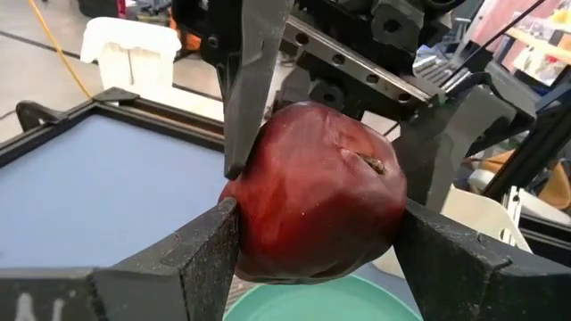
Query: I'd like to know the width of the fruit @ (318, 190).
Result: Something like 5.5 centimetres.
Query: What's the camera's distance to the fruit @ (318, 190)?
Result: Looks like 8.2 centimetres.
